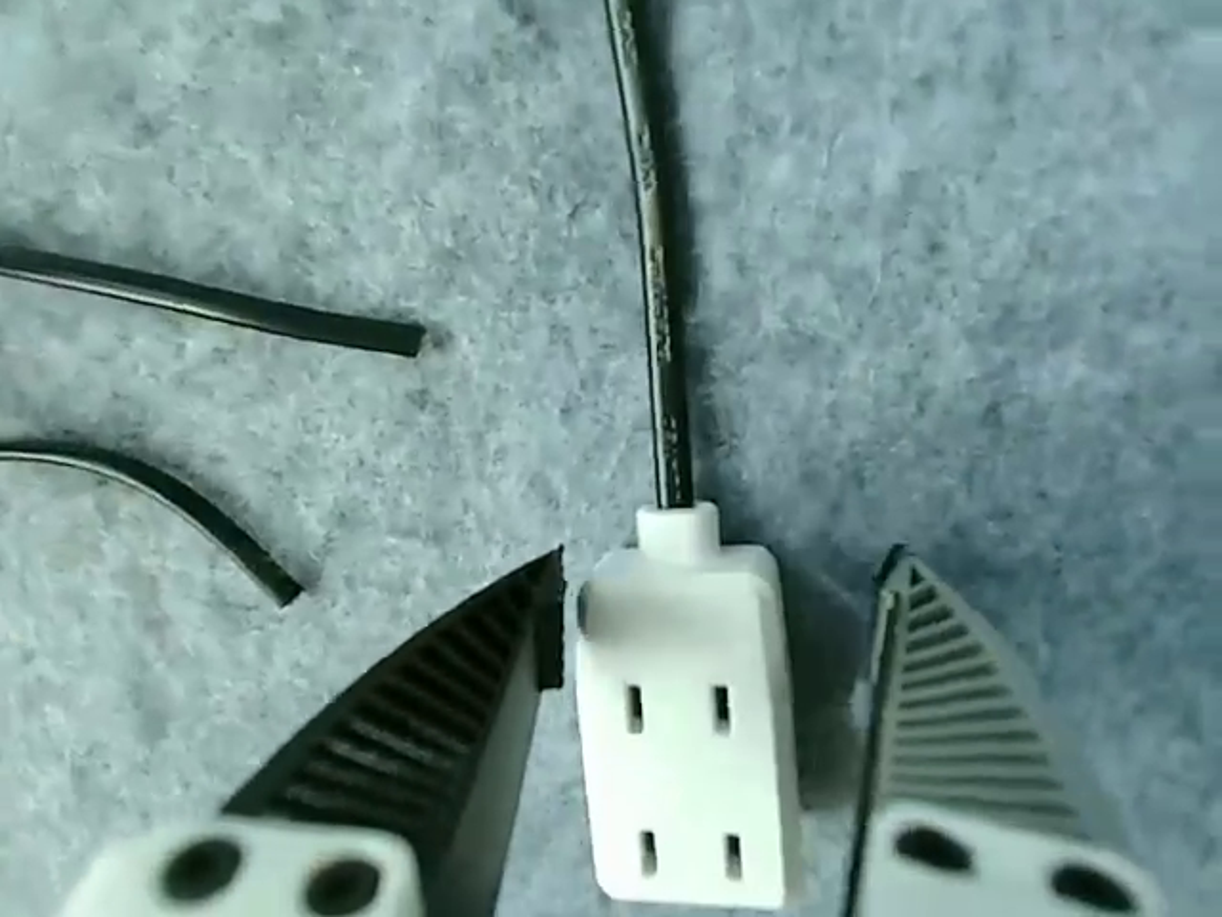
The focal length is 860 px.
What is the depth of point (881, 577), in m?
0.12
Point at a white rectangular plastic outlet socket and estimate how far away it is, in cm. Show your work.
Location: (686, 747)
Edge pixels: (580, 719), (791, 702)
Size in the image = √((791 − 580)² + (719 − 702)²) = 212 px
Physical size ≈ 3.0 cm
Distance = focal length × physical size / size in the image = 860 × 3.0 / 212 = 12.2 cm
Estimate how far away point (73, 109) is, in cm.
13.4
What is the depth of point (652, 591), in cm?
12.2
